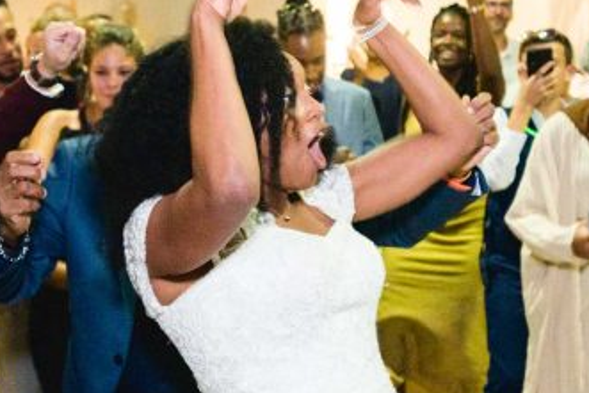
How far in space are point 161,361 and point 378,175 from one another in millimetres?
615

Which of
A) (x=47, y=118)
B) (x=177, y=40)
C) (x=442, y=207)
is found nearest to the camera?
(x=177, y=40)

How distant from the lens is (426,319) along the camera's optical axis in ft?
14.4

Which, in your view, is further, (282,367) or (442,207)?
(442,207)

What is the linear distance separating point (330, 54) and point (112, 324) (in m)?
9.39

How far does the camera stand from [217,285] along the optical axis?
1671 millimetres

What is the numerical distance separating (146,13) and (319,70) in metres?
5.62

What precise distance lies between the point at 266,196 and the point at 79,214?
66 cm

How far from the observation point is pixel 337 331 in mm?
1736

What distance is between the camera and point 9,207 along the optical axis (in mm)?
2122

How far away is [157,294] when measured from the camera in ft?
5.64

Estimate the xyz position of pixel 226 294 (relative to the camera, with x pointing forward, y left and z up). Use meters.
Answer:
(1.67, 0.10, -0.15)

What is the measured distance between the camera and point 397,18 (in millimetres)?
11769

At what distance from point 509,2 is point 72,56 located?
504 cm

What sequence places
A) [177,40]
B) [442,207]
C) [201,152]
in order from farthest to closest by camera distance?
[442,207], [177,40], [201,152]

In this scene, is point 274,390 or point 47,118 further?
point 47,118

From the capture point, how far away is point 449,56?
4352 mm

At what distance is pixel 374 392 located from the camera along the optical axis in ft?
5.70

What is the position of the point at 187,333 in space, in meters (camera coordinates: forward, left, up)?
(1.70, 0.16, -0.21)

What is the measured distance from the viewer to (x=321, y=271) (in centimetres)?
172

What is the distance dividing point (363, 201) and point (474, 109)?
0.33 metres

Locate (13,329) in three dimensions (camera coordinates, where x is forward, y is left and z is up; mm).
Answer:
(3674, 933, -443)
